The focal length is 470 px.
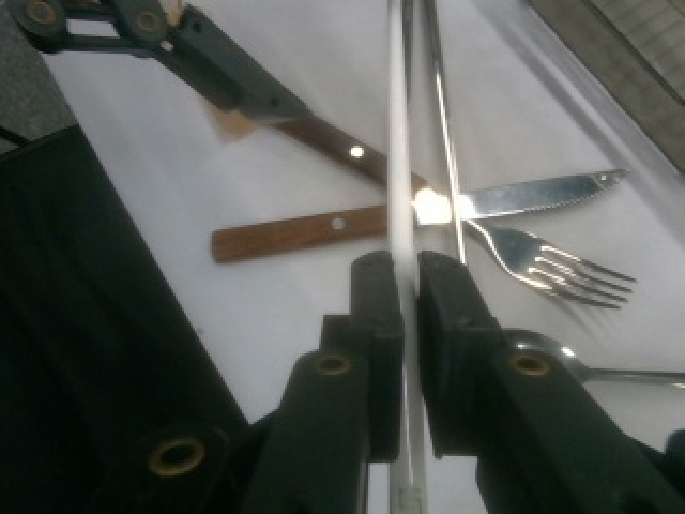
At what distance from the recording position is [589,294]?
0.712 feet

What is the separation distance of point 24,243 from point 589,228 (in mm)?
346

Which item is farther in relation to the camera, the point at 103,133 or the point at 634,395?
the point at 103,133

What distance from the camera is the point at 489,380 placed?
0.070 m

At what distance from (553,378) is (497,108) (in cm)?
20.9

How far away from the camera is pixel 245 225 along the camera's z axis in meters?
0.226

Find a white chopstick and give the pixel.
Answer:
(399, 129)

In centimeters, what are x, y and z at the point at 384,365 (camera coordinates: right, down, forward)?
(0.7, 1.8, 7.7)

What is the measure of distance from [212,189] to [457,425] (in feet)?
0.636

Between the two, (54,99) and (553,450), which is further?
(54,99)

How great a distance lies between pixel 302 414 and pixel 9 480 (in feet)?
0.851

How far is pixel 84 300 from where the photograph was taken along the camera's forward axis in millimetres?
295

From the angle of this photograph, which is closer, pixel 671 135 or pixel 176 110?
pixel 671 135

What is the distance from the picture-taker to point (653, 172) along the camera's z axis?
0.753 feet

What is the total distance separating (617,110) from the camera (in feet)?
0.782

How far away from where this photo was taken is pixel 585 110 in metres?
0.240

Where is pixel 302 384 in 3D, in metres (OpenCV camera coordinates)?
(-0.006, 0.018, 0.067)

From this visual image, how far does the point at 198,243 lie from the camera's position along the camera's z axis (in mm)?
235
